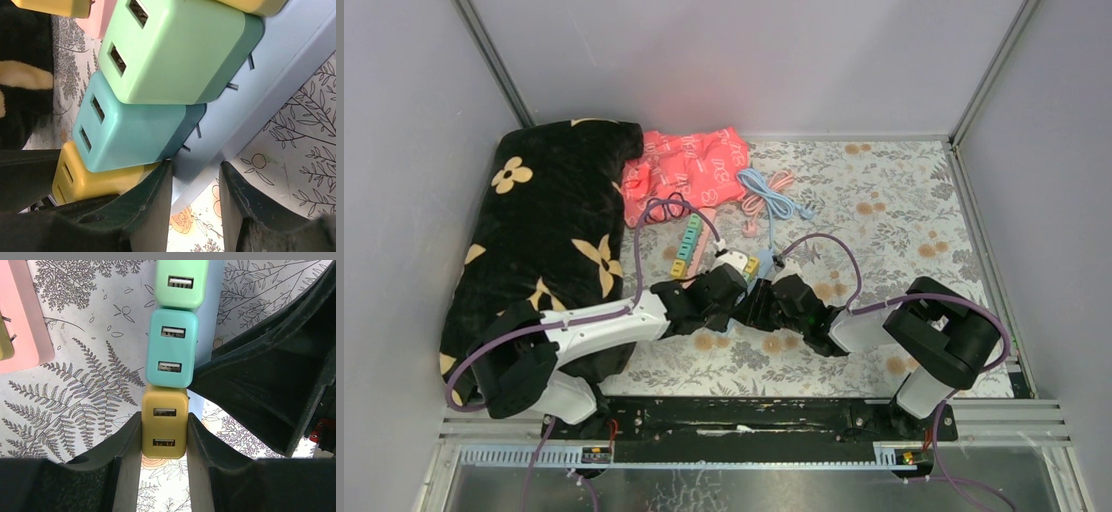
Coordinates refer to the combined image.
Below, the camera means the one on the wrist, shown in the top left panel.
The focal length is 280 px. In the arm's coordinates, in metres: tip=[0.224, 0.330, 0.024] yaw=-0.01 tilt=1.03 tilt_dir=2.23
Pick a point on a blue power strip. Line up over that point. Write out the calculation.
Blue power strip: pixel (309, 33)
Going straight down, the gripper lands at: (196, 168)
Gap right in the picture ≈ 0.062 m
Gap up in the picture ≈ 0.059 m
Picture right, in the arm's axes = (cos(yaw), sin(yaw)) = (cos(-0.01), sin(-0.01)) = (1.000, -0.010)
Picture up, in the arm's axes = (-sin(yaw), cos(yaw)) = (0.010, 1.000)
Move = gap right * picture right + gap up * picture up = 0.062 * (1.000, -0.010) + 0.059 * (0.010, 1.000) = (0.063, 0.058) m
New position = tip + move = (0.224, 0.330) + (0.063, 0.058) = (0.287, 0.388) m
Length of the move = sqrt(0.063^2 + 0.058^2) = 0.086 m
Lined up before the move (within 0.02 m)? 0.086 >= 0.02, so no
